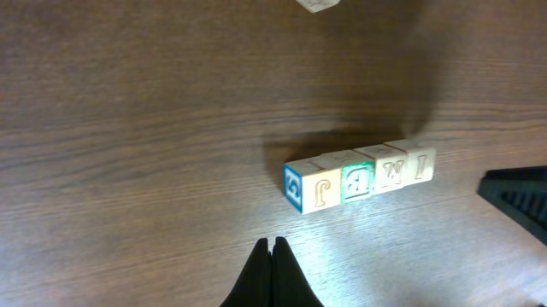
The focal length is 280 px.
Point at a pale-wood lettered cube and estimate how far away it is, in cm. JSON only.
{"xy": [312, 182], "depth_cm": 18.5}
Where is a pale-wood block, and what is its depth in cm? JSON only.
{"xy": [390, 158], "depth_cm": 20.6}
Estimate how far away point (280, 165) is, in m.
0.208
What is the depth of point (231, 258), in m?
0.213
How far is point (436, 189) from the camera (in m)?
0.283
